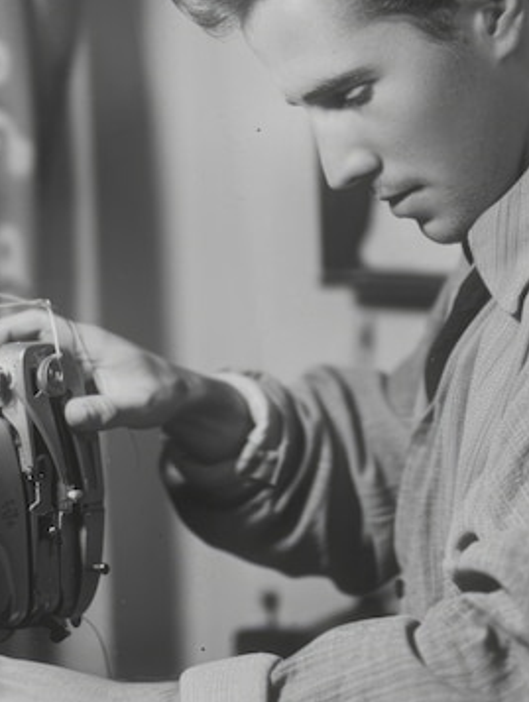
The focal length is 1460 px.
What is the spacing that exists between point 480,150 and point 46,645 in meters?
0.55

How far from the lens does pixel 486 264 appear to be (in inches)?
42.6

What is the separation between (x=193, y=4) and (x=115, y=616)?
519mm

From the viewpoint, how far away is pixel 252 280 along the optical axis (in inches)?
52.7

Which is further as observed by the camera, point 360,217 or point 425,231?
point 360,217

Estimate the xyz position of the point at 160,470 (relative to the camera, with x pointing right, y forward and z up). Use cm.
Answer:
(-9, 132, -11)

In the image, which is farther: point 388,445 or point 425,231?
point 388,445

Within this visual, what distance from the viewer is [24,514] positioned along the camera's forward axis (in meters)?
1.17

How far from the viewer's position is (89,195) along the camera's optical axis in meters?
1.40

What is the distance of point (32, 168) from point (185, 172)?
23 cm

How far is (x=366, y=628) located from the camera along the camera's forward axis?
3.03 ft

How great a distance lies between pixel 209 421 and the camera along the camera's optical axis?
133 centimetres

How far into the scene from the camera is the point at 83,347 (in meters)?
1.26

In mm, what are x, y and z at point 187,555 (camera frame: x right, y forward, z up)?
(-68, 1292, -182)

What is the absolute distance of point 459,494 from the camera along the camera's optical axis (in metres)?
1.08

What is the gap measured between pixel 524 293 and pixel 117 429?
414 mm

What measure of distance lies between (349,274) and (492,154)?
35 centimetres

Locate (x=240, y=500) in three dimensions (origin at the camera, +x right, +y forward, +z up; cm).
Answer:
(-2, 134, -14)

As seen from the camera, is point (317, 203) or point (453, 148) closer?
point (453, 148)

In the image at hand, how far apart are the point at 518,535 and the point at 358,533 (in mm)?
488

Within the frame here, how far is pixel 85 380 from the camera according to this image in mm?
1257

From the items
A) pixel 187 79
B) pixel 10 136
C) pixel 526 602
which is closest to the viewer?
pixel 526 602

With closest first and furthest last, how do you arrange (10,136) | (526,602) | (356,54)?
(526,602)
(356,54)
(10,136)
